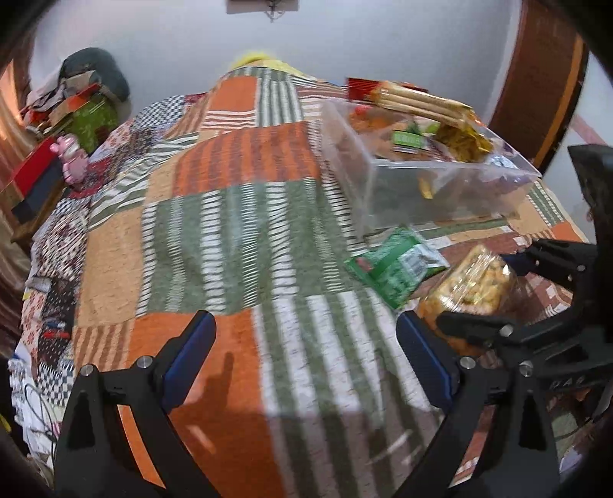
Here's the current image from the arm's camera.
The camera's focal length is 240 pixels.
Question: How much distance separates the camera from the patchwork quilt @ column 230, row 215?
Answer: The patchwork quilt @ column 230, row 215 lies at roughly 211 mm from the camera.

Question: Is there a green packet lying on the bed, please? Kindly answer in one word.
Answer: Yes

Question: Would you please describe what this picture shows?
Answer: A black robotic gripper holds a clear packet of light brown food above a patchwork-covered bed, with a green packet and a plastic bin of packaged items nearby.

Question: Measure how far the patchwork quilt @ column 230, row 215 and the point @ column 418, row 102 are from each other.
Answer: Between the patchwork quilt @ column 230, row 215 and the point @ column 418, row 102, the distance is 194 mm.

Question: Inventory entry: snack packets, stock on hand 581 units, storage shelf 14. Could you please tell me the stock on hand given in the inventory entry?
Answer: 581 units

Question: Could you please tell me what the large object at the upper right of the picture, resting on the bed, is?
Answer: It is a clear plastic bin filled with packaged items.

Question: Check: point column 459, row 173 nearer than 60 mm to camera? Return a boolean.
Answer: False

